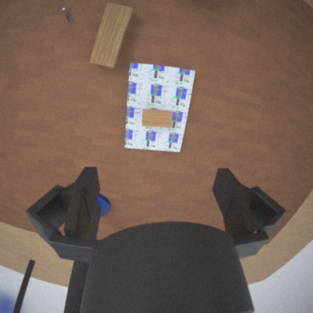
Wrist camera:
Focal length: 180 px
Question for the scene: gripper goes 48 cm ahead in its facing direction — is the bolt still beyond it?
=> nope
right shift needed to reach the bolt?
=> nope
Fingertips to the block at pixel (157, 118): how far in cm? Leave out the unit.
=> 22.9
Tell me whether the bolt is above or below the gripper axis in the wrist view, and how far. Answer in cm.
=> up by 19.8
